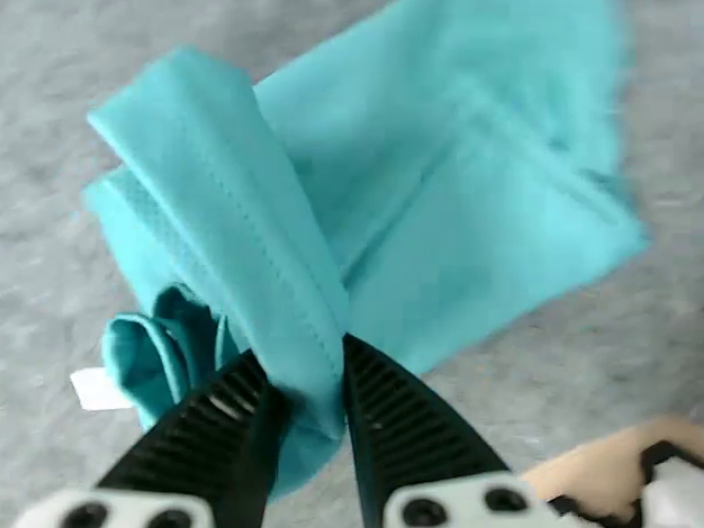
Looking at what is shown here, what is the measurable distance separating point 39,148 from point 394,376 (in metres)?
0.19

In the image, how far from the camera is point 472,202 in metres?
0.21

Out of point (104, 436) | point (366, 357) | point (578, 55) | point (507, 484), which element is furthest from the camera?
point (104, 436)

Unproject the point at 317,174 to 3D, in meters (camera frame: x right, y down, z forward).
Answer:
(-0.014, -0.036, 0.206)

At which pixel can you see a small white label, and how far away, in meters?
(96, 387), 0.231 meters

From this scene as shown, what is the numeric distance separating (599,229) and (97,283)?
8.42 inches

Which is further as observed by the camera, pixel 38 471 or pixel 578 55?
pixel 38 471

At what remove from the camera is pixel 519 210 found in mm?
213

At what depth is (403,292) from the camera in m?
0.21

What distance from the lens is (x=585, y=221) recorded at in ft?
0.70

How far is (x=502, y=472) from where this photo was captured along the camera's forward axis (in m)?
0.08

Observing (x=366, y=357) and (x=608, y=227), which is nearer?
(x=366, y=357)

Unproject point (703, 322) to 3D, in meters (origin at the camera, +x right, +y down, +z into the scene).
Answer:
(0.154, 0.026, 0.230)

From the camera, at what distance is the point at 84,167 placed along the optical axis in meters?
0.21

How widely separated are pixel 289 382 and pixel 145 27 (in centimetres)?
16.0

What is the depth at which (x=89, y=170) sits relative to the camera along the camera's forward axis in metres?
0.21

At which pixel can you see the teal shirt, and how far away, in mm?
[461,220], 214 mm

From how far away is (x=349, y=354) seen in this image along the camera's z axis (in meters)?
0.12

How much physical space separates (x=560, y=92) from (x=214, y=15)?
0.14 m
